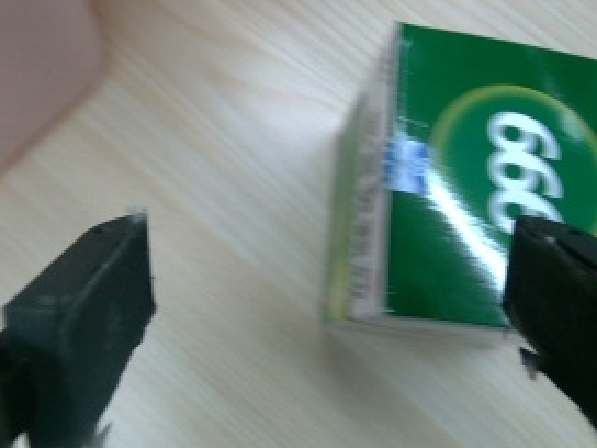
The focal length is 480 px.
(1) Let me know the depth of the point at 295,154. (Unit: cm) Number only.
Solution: 20.6
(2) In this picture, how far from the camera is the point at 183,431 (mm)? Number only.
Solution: 175
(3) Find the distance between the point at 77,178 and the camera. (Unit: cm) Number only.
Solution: 19.0
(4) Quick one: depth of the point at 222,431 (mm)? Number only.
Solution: 177
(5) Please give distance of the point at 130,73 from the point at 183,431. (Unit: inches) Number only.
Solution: 5.8
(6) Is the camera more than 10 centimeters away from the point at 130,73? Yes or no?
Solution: yes
